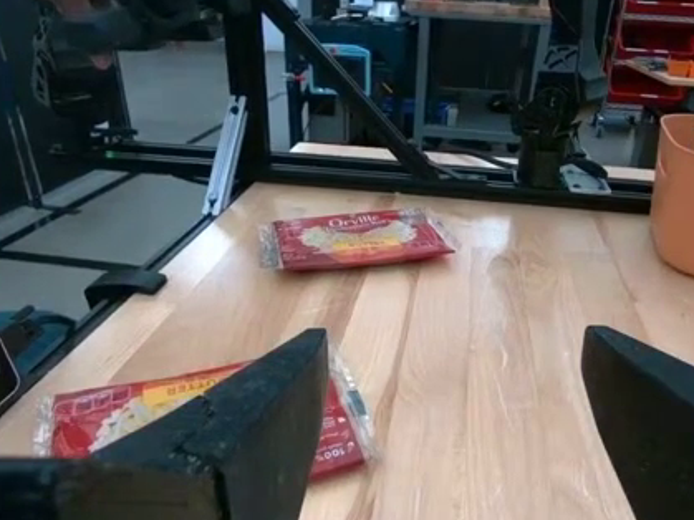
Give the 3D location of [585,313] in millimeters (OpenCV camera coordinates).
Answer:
(194, 44, 418)

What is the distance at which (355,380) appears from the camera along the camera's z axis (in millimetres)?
355

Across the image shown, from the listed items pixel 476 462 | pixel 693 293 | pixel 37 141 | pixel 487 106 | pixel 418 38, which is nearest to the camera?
pixel 476 462

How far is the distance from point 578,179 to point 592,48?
15.3cm

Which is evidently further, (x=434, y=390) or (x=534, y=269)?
(x=534, y=269)

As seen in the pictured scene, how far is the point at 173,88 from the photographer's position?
13.388 feet

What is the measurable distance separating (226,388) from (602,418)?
2.57 inches

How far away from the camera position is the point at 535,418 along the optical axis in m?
0.319

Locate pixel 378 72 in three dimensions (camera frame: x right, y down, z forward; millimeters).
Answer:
(153, -890, 2526)

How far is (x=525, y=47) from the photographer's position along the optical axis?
289.4 cm

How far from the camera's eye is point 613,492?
26.9cm

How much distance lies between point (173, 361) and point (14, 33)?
8.907 feet

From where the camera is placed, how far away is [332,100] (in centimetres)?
260.6

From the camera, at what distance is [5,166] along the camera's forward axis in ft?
8.308

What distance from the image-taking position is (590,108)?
57.3 centimetres

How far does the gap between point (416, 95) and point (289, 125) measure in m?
0.690

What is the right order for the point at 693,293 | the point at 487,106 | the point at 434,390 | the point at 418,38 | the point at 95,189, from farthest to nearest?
the point at 487,106 → the point at 95,189 → the point at 418,38 → the point at 693,293 → the point at 434,390

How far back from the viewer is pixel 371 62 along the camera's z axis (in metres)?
2.500

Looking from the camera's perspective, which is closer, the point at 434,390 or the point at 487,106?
the point at 434,390

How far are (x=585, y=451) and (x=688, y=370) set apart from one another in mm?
251

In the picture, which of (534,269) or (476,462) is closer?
(476,462)

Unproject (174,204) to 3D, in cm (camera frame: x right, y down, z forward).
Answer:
(-85.0, -27.7, 276.9)

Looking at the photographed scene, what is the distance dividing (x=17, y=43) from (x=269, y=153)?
95.44 inches
